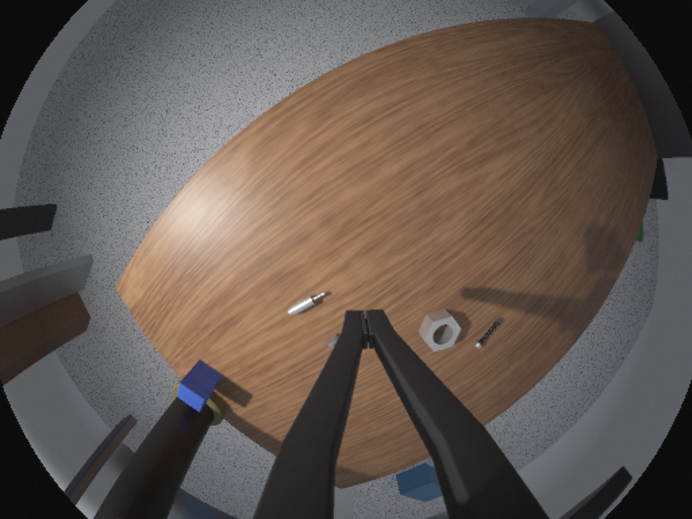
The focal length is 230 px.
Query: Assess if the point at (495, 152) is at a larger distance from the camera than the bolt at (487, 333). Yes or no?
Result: No.
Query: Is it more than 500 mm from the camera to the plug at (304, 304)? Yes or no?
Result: No.
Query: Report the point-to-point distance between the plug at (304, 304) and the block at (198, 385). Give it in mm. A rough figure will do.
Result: 172 mm.
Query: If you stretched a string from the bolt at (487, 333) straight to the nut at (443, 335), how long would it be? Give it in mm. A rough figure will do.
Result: 65 mm.
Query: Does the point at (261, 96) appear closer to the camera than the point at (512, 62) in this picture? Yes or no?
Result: No.
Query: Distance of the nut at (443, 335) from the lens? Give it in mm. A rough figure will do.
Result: 230 mm.
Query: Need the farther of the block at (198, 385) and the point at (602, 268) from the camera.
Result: The point at (602, 268).
